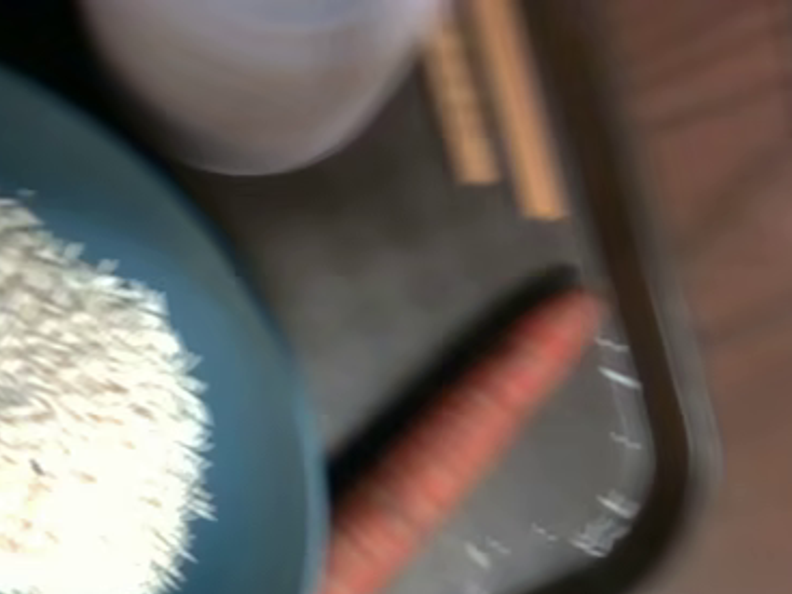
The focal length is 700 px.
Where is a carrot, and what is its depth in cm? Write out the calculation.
Pixel: (393, 510)
Endpoints: (408, 430), (470, 487)
Size in the image = √((470 − 408)² + (487 − 430)²) = 84 px
Actual size ≈ 2.2 cm
Distance = focal length × actual size ÷ size in the image = 700 × 2.2 ÷ 84 = 18.3 cm
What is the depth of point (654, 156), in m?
0.195
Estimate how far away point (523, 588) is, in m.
0.222
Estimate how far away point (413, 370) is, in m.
0.198
